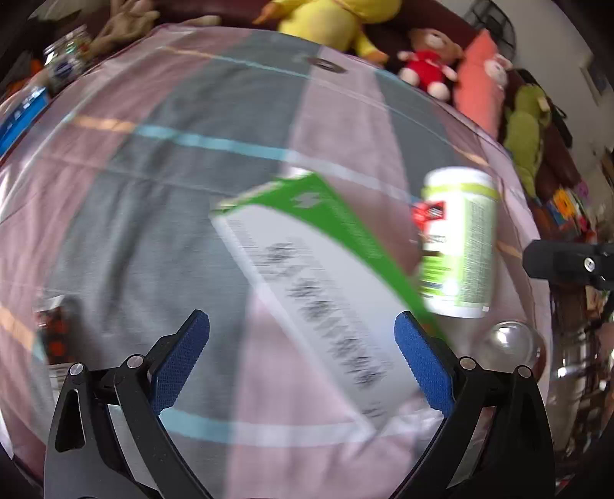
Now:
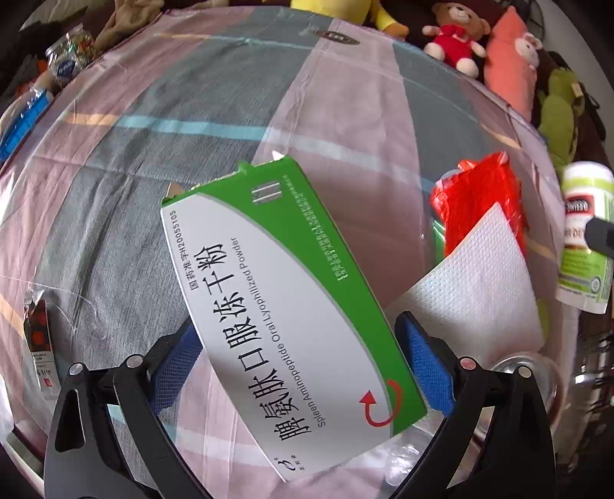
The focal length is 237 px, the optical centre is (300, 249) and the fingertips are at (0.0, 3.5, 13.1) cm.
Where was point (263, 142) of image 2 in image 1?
[284, 162]
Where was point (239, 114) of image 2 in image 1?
[258, 135]
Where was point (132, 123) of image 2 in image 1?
[153, 132]
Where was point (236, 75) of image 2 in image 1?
[248, 97]
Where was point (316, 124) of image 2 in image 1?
[324, 147]
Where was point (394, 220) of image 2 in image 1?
[393, 231]
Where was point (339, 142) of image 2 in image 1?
[344, 164]
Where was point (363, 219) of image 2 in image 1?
[370, 228]
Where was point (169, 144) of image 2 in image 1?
[197, 157]
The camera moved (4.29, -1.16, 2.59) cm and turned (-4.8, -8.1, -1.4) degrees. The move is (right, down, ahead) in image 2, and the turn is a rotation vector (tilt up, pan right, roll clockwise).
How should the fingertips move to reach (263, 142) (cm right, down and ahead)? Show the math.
Match in image 1: (284, 162)
Lens distortion: small
Without the rotation = (284, 162) rotated by (4.8, 8.1, 1.4) degrees = (320, 139)
Shift in x = 320 - 263 = 57 px
Pixels from centre = 320 - 300 = 20 px
Depth = (focal length · move right - pixels from centre · move ahead) / shift = (237 · 4.29 - 20 · 2.59) / 57 = (1016.73 - 51.8) / 57 = 964.93 / 57 = 16.9 cm
Right of the camera ≈ -2.9 cm
Down from the camera ≈ -8.3 cm
Offset = (right, down, depth) - fingertips = (-2.9, -8.3, 16.9) - (0.0, 3.5, 13.1) = (-2.9, -11.8, 3.8) cm
Would closing now pinch that exact spot? no
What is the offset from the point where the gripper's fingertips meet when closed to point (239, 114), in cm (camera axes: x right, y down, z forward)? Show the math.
Match in image 1: (258, 135)
Lens distortion: too large to triangulate
Depth by eye ≈ 16.9 cm
Right of the camera ≈ -5.0 cm
Down from the camera ≈ -11.3 cm
Offset = (right, down, depth) - fingertips = (-5.0, -11.3, 16.9) - (0.0, 3.5, 13.1) = (-5.0, -14.8, 3.8) cm
Would closing now pinch that exact spot? no
